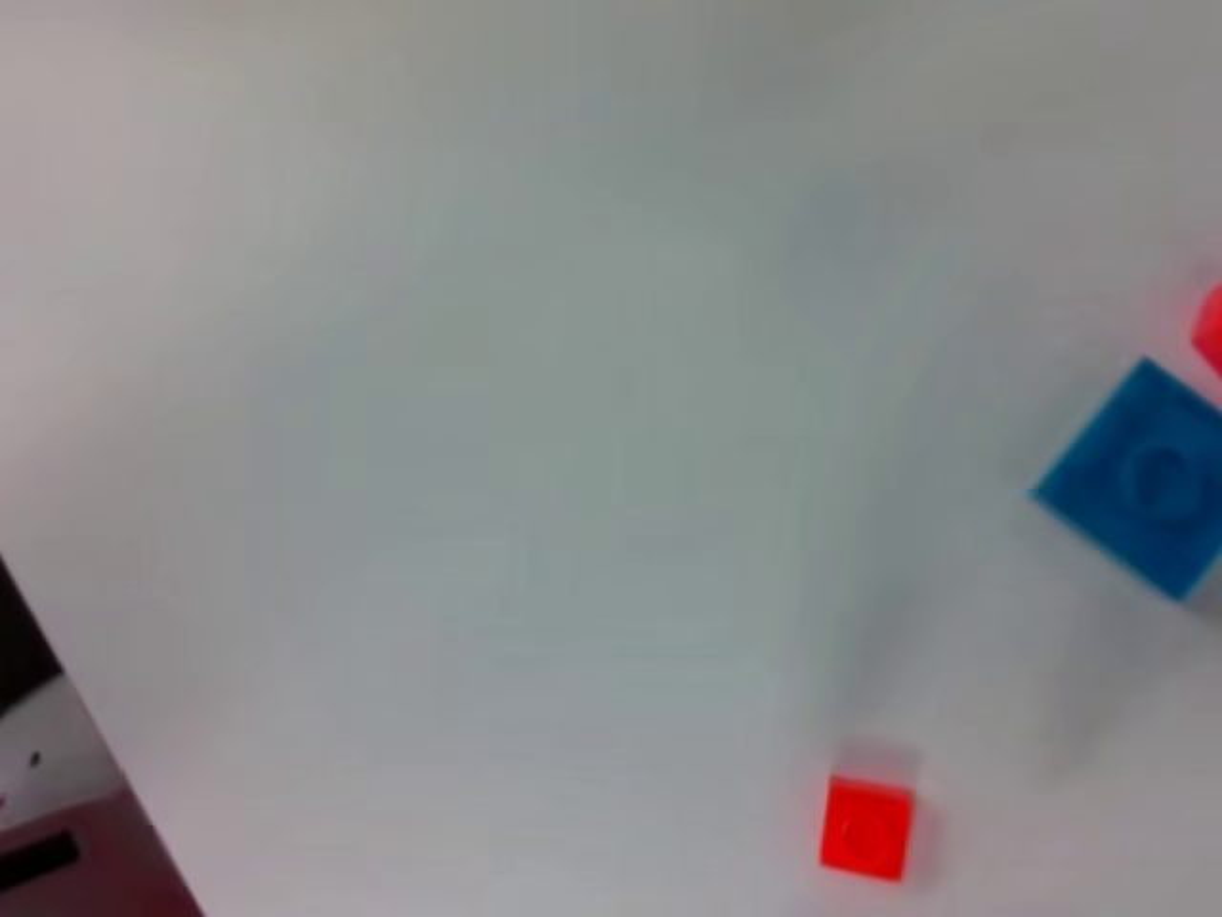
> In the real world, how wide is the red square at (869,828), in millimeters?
The red square at (869,828): about 16 millimeters.
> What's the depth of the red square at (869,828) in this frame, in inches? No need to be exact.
It's 9 inches away.
